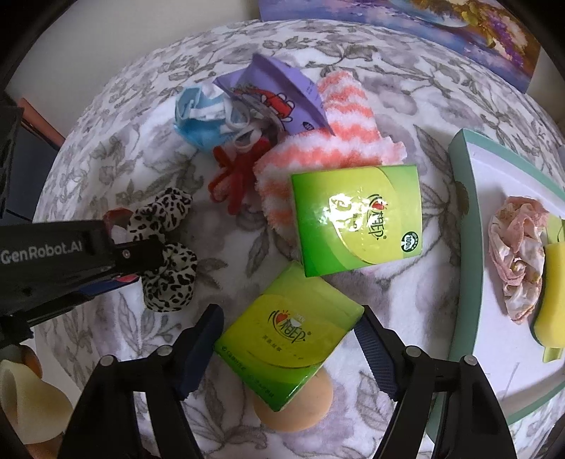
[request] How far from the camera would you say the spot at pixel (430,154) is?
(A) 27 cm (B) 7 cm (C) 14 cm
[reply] (C) 14 cm
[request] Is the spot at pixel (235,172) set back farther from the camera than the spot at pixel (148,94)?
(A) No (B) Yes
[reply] (A) No
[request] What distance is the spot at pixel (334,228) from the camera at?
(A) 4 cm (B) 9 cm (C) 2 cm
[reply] (B) 9 cm
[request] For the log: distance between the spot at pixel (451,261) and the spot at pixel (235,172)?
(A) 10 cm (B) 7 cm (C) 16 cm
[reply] (C) 16 cm
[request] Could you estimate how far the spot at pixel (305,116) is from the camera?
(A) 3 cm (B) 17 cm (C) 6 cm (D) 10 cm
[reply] (D) 10 cm
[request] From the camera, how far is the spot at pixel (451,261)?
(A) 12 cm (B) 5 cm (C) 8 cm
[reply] (A) 12 cm
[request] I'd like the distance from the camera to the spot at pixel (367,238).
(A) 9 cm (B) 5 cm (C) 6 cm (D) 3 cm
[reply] (A) 9 cm
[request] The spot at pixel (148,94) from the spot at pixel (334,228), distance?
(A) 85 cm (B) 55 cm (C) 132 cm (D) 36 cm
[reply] (D) 36 cm
